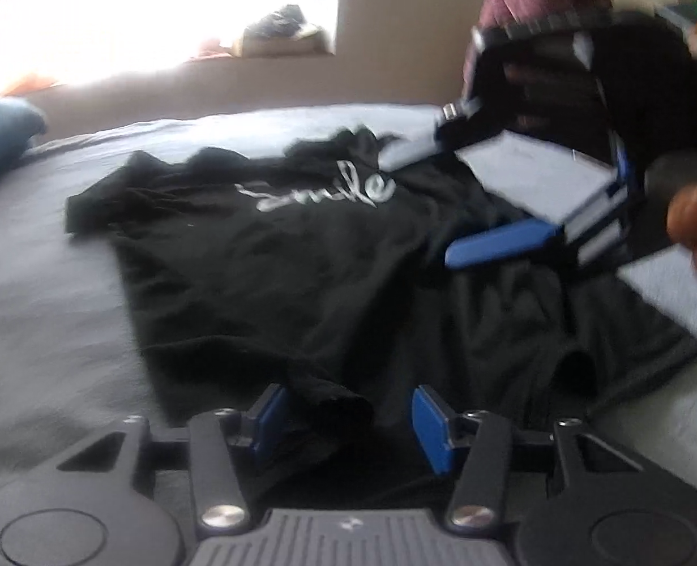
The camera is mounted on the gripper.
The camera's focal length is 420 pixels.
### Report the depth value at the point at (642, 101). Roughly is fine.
around 5 inches

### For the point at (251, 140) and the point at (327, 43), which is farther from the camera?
the point at (327, 43)

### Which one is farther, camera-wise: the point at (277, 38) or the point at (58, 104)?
the point at (277, 38)

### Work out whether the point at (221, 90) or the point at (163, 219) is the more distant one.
the point at (221, 90)

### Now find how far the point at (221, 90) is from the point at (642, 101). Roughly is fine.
around 60 inches

